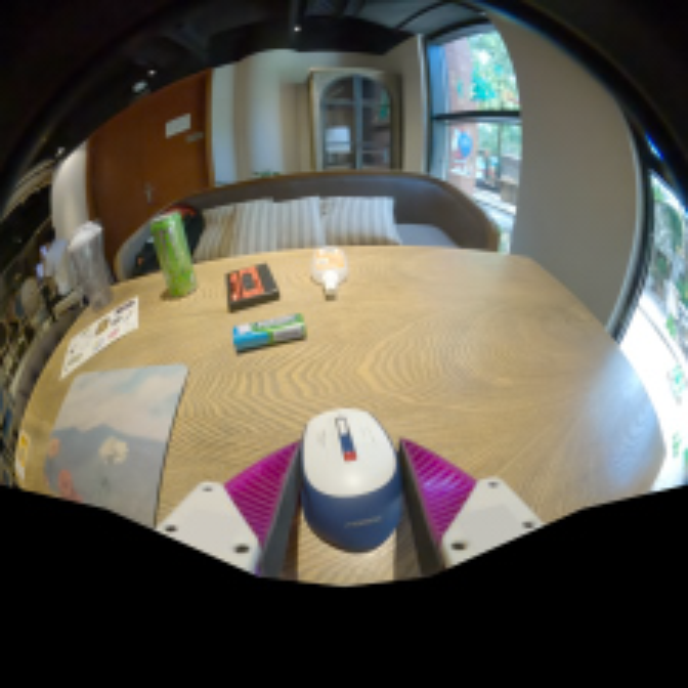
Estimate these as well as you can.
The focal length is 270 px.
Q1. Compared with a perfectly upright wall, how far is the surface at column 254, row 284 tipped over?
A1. about 89 degrees

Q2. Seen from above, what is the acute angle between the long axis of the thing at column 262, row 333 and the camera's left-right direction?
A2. about 15 degrees

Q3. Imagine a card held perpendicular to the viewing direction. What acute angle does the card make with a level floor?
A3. about 50 degrees

